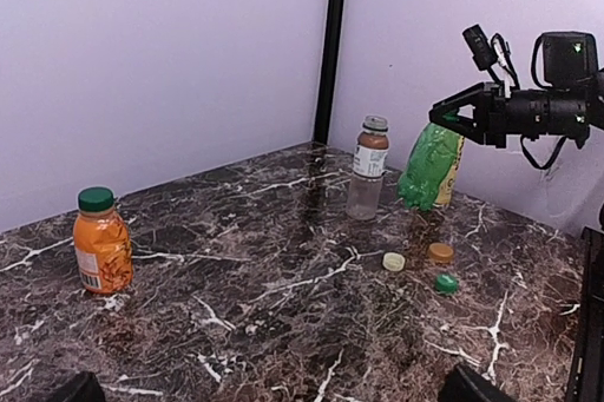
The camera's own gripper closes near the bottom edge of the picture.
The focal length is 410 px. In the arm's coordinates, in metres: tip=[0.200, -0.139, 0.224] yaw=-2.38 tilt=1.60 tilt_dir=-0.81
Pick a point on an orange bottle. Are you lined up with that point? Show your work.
Orange bottle: at (100, 230)
Where the gripper would land, going straight down: below the image
Error right in the image ≈ -0.169 m
Error up in the image ≈ 0.291 m
Image right, in the arm's axes = (cos(yaw), sin(yaw)) = (cos(-2.38), sin(-2.38)) = (-0.724, -0.690)
Image up, in the arm's axes = (-sin(yaw), cos(yaw)) = (0.690, -0.724)
Move = error right × image right + error up × image up = -0.169 × (-0.724, -0.690) + 0.291 × (0.690, -0.724) = (0.323, -0.094) m
Target = tip + move = (0.200, -0.139) + (0.323, -0.094) = (0.523, -0.233) m
Distance to move = √(0.323² + (-0.094)²) = 0.336 m
Lined up (within 0.02 m)? 0.336 ≥ 0.02, so no
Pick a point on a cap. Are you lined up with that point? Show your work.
Cap: at (98, 198)
Where the gripper would land, going straight down: below the image
Error right in the image ≈ -0.173 m
Error up in the image ≈ 0.303 m
Image right, in the arm's axes = (cos(yaw), sin(yaw)) = (cos(-2.38), sin(-2.38)) = (-0.724, -0.690)
Image up, in the arm's axes = (-sin(yaw), cos(yaw)) = (0.690, -0.724)
Move = error right × image right + error up × image up = -0.173 × (-0.724, -0.690) + 0.303 × (0.690, -0.724) = (0.334, -0.100) m
Target = tip + move = (0.200, -0.139) + (0.334, -0.100) = (0.534, -0.239) m
Distance to move = √(0.334² + (-0.100)²) = 0.349 m
Lined up (within 0.02 m)? 0.349 ≥ 0.02, so no
